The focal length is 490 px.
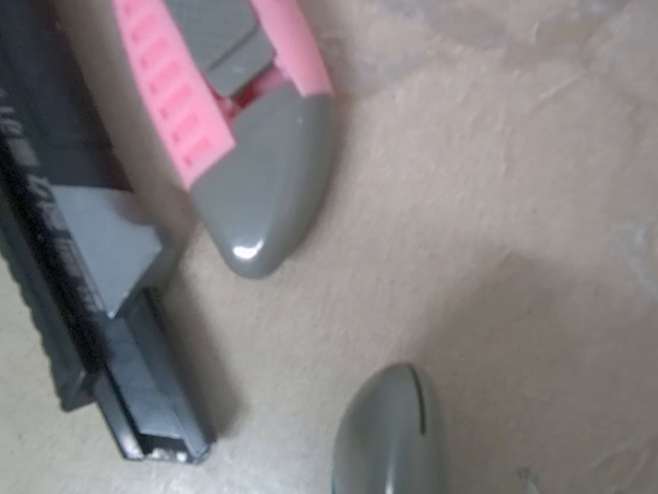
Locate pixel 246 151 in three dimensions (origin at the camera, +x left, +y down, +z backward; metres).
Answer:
(0.014, -0.015, -0.092)

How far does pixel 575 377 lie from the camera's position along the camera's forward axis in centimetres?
8.6

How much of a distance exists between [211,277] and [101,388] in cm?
3.0

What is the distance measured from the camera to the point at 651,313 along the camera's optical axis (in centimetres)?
8.3

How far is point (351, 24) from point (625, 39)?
0.051 metres

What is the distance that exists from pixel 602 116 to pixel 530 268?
0.094ft

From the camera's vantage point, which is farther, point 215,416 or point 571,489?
point 215,416

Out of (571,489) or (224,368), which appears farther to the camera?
(224,368)

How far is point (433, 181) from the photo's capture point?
9.6cm

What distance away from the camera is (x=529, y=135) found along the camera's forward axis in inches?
3.60

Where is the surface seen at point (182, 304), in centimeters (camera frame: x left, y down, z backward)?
(3.1, 1.2, -10.9)

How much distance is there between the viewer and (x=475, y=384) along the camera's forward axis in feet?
0.298

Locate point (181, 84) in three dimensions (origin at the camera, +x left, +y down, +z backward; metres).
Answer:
(0.026, -0.027, -0.097)

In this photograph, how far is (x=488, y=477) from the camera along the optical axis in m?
0.089

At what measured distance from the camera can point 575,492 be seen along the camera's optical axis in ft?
0.277

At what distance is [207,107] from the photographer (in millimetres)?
94

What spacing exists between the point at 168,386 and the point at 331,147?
54mm

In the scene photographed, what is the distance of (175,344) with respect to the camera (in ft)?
0.331

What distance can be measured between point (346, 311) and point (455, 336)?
0.072 feet

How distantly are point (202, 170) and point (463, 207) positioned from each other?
0.049m
